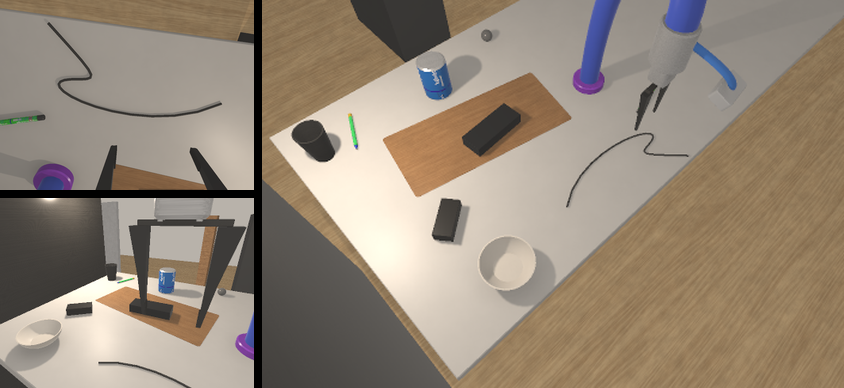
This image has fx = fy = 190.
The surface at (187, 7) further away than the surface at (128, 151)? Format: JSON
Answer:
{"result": true}
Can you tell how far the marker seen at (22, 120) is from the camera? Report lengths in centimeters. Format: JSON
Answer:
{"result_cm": 37.3}
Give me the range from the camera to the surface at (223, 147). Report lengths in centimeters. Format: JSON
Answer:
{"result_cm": 41.7}
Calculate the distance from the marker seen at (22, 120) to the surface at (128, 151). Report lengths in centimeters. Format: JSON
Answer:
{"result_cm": 23.1}
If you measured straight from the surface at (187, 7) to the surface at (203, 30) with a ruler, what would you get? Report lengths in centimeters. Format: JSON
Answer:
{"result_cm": 17.1}
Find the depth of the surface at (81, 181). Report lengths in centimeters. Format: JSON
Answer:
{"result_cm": 45.6}
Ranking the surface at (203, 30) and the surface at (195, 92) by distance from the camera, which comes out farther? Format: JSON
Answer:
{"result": "surface at (203, 30)"}
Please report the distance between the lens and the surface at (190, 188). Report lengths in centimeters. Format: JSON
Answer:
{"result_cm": 46.8}
